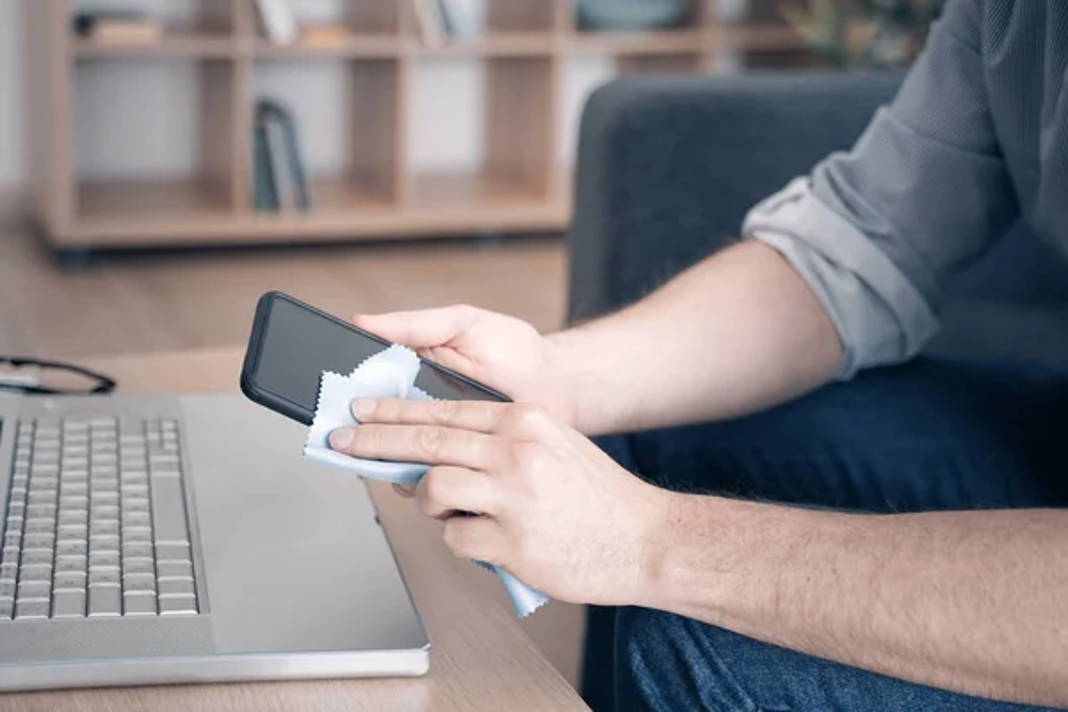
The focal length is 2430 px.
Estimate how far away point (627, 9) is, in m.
4.361
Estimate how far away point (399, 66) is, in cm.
416.5
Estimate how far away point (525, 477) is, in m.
1.277
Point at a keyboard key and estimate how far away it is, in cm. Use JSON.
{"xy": [168, 509], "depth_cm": 141.6}
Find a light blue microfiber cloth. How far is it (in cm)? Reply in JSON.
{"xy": [340, 413], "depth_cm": 129.3}
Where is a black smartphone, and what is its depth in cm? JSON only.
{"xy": [323, 349], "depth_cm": 130.8}
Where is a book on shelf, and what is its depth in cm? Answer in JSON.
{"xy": [278, 162], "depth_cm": 407.2}
